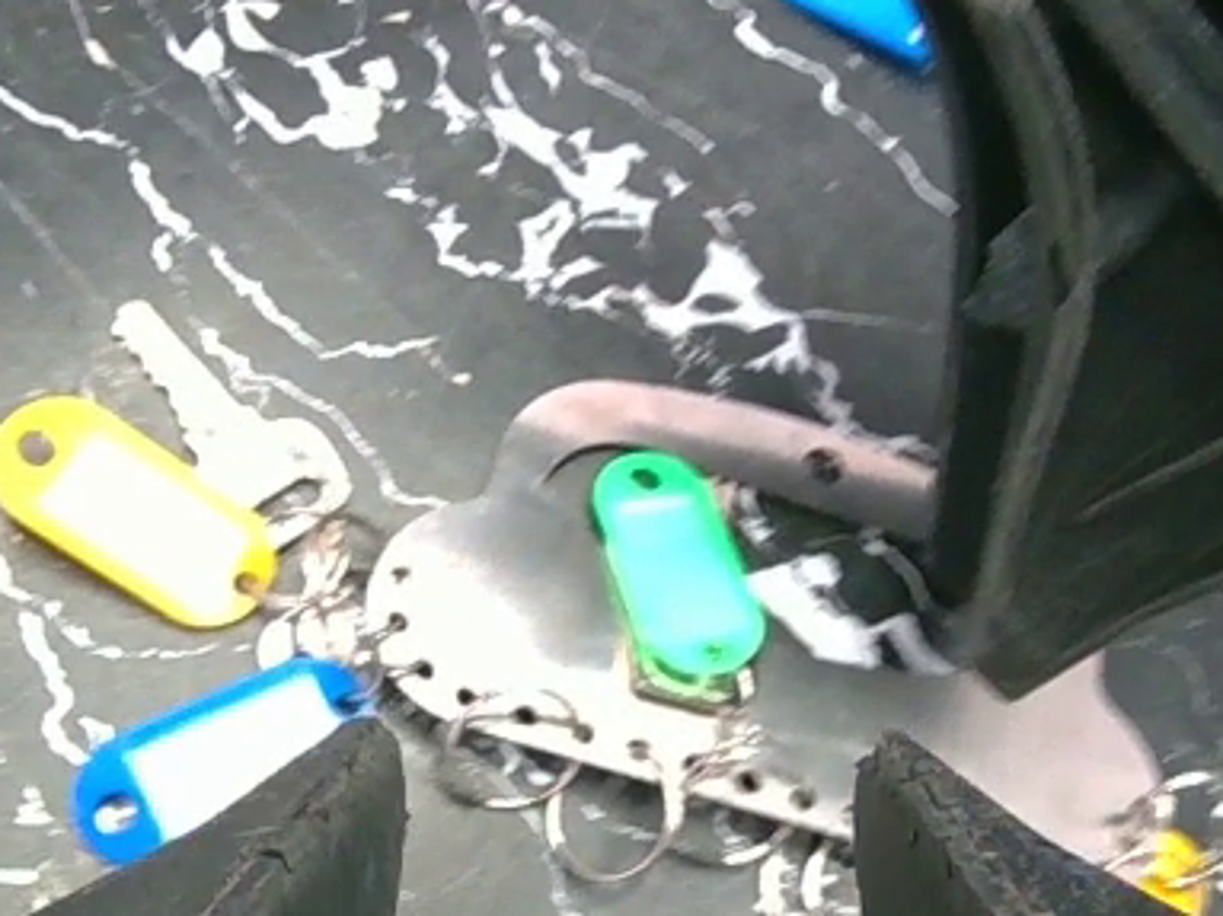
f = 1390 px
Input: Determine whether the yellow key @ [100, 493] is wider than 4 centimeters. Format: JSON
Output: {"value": false}
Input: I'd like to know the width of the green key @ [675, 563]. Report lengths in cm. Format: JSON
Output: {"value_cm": 2.3}
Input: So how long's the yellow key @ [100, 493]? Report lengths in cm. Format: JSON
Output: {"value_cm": 4.9}
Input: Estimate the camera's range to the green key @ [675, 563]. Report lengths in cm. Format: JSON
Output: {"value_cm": 24.7}
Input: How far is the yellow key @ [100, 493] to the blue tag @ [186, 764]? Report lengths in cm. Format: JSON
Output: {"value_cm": 4.7}
